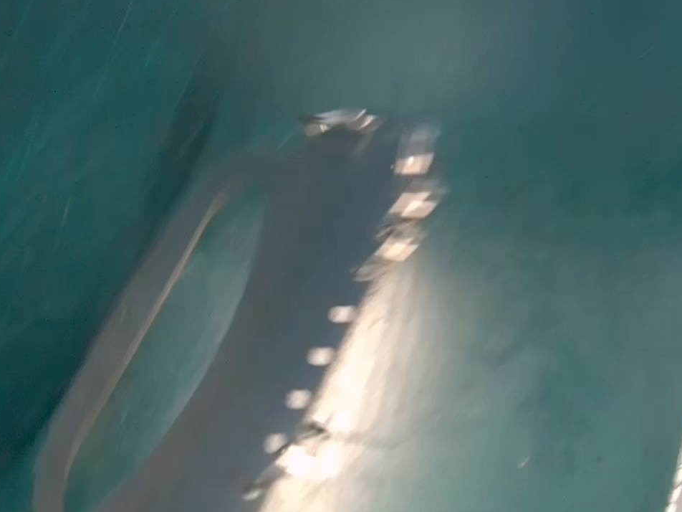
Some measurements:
If you measured straight from pixel (573, 435) to pixel (158, 159) with a ruler, what would you get, in mm? Return JSON.

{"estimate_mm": 221}

Can you measure pixel (210, 82) to pixel (425, 29), in mm? Return JSON.

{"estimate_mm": 93}

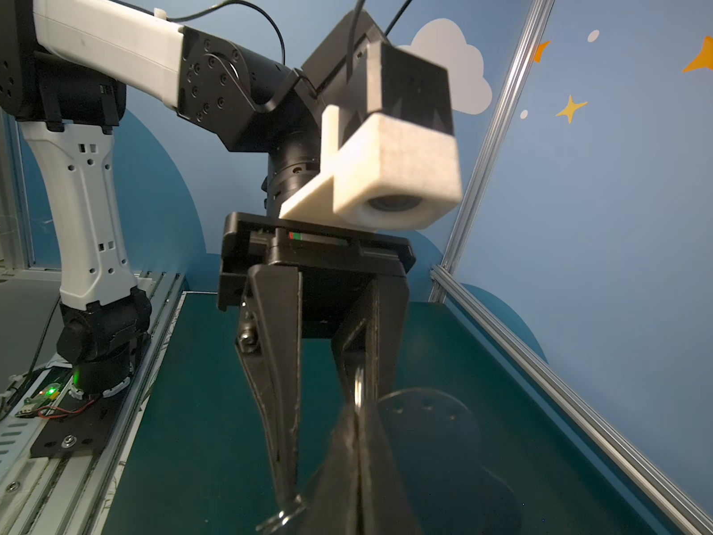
If you measured straight from pixel (88, 133) to pixel (135, 443) with a ruler, what would you get, in mm? Return JSON.

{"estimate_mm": 353}

Can you measure pixel (394, 181) to pixel (97, 442), in mm? Return JSON.

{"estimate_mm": 490}

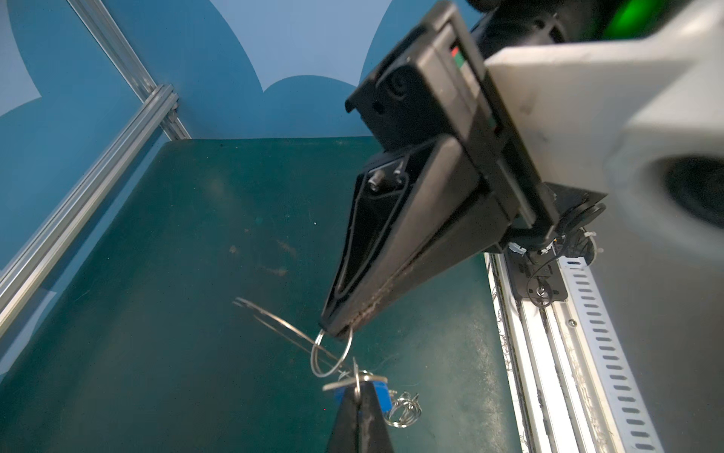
If you measured straight from pixel (554, 13) to pixel (83, 67) with a ruler, what would you get, in mm? Return JSON.

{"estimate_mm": 716}

Can you measure pixel (163, 81) to pixel (219, 243), in mm? Return JSON.

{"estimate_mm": 395}

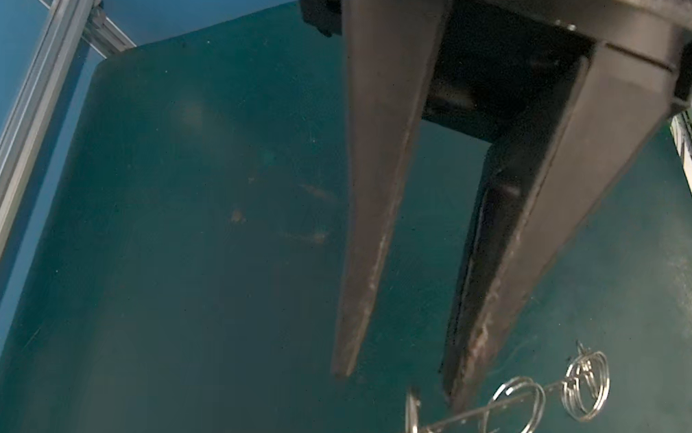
If you measured straight from pixel (36, 242) to pixel (140, 407) with a ruler, what would you get, in mm? Return JSON.

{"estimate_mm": 263}

Can you measure pixel (38, 319) to pixel (245, 372), in mm? Return JSON.

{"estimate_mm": 277}

